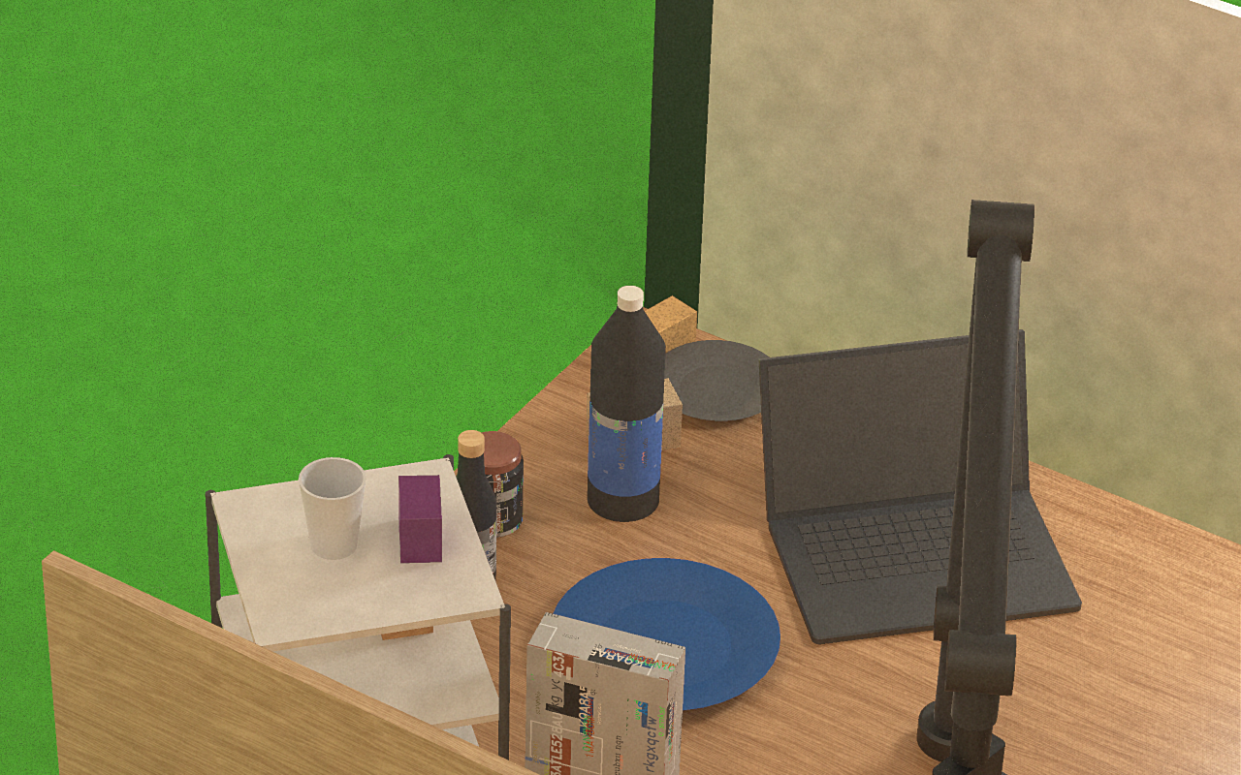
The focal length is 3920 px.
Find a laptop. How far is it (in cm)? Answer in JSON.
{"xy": [886, 488], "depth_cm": 474.5}
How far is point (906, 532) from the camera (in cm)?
471.4
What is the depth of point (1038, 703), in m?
4.496
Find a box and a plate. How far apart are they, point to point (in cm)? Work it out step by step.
Box: at (420, 518), depth: about 414.8 cm
Plate: at (715, 379), depth: about 495.6 cm
Difference in the image plane: about 36.4 cm
Depth difference = 495.6 - 414.8 = 80.8 cm
Total distance = sqrt(difference in the image plane^2 + depth difference^2) = sqrt(36.4^2 + 80.8^2) = 88.6 cm
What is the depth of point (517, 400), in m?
6.297
